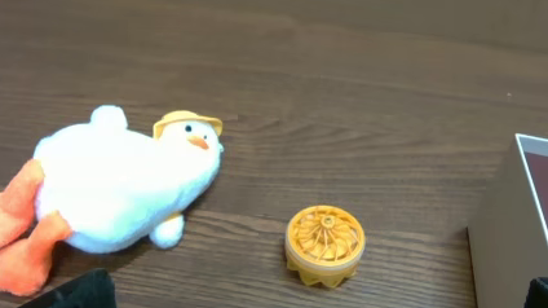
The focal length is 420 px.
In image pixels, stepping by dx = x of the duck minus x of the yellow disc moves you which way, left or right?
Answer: left
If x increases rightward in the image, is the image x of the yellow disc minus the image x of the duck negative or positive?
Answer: positive
